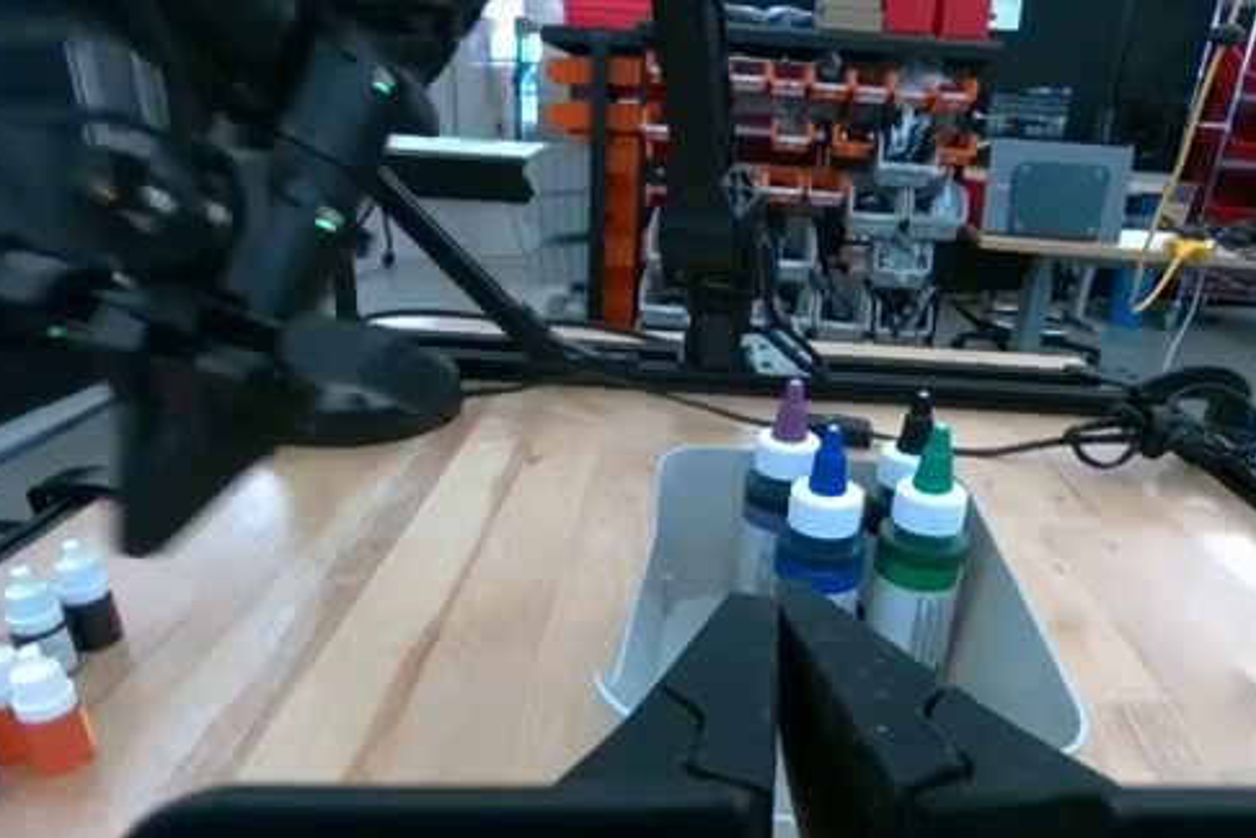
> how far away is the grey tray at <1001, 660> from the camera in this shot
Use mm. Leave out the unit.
301
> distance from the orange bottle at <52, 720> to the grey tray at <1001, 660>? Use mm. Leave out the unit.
333
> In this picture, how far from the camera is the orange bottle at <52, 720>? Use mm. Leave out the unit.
289
